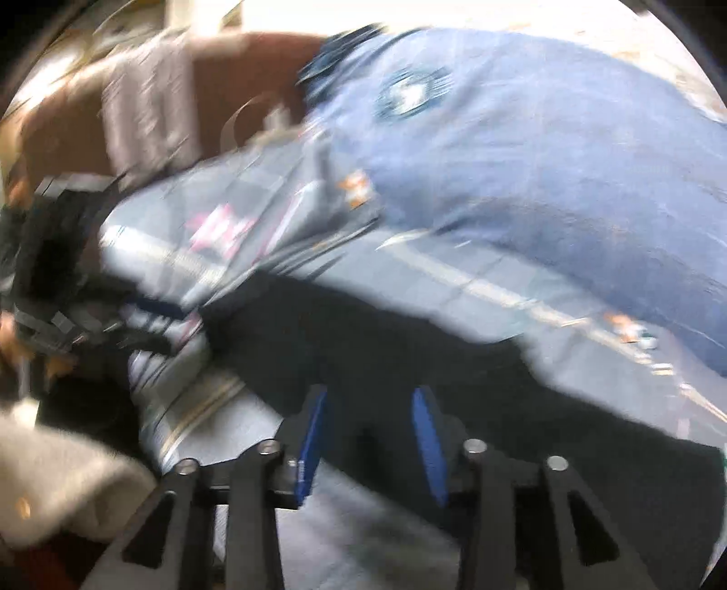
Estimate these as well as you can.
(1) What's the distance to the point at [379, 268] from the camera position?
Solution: 13.9 in
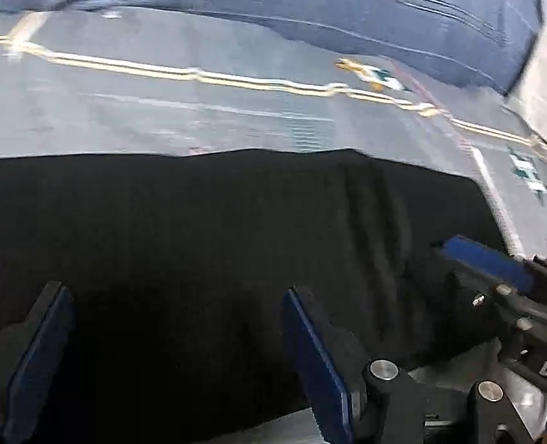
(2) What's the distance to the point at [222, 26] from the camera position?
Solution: 15.0 in
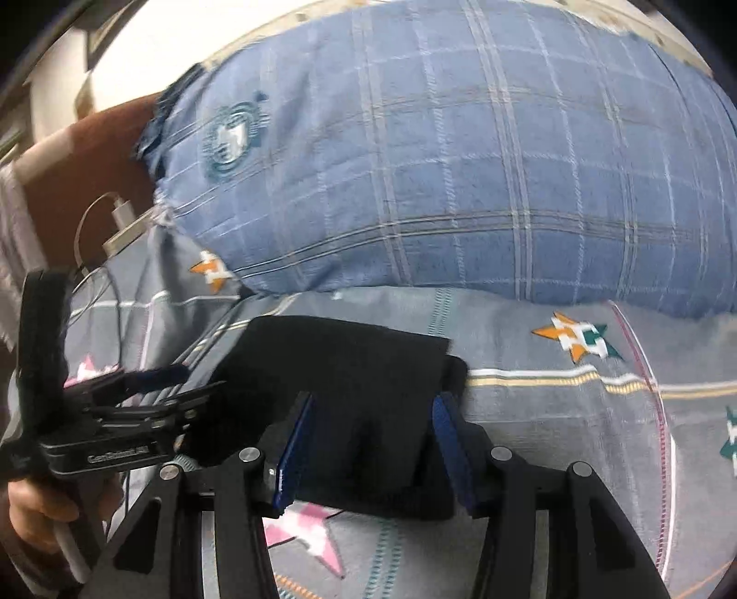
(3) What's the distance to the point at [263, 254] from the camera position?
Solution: 15.9 in
